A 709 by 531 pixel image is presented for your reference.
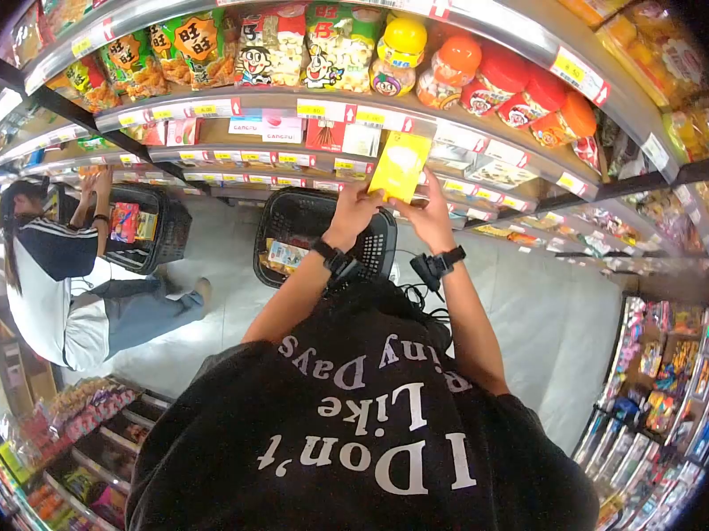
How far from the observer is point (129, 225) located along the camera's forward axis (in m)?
0.837

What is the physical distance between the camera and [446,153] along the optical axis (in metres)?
0.626

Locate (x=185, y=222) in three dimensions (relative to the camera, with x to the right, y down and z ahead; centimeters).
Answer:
(-96.0, -25.4, 132.8)

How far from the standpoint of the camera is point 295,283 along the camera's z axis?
38.9cm

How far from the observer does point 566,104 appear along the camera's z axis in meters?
0.274

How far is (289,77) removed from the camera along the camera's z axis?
1.089ft

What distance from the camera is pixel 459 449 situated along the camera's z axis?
0.180 metres

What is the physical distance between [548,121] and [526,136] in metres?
0.062

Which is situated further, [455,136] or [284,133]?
[284,133]

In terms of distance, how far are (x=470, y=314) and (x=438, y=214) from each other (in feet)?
0.581

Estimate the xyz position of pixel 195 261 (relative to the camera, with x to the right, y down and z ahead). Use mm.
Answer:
(-933, -29, 1415)

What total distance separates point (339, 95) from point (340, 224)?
21.5 centimetres

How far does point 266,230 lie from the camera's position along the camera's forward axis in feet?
3.378

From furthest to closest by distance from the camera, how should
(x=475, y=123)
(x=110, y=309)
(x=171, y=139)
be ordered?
(x=110, y=309) > (x=171, y=139) > (x=475, y=123)

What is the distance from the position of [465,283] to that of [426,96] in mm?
303

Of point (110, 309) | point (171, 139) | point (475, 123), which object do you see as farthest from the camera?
point (110, 309)

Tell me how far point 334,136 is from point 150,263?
102.4cm

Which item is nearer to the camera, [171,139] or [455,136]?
[455,136]

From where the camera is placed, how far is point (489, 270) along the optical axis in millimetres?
1619

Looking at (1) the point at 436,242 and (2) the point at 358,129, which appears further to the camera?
(2) the point at 358,129

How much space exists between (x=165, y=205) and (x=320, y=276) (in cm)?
107.4

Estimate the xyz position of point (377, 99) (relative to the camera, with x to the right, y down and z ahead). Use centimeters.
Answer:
(4.0, -26.1, 37.1)

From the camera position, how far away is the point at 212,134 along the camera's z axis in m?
0.573
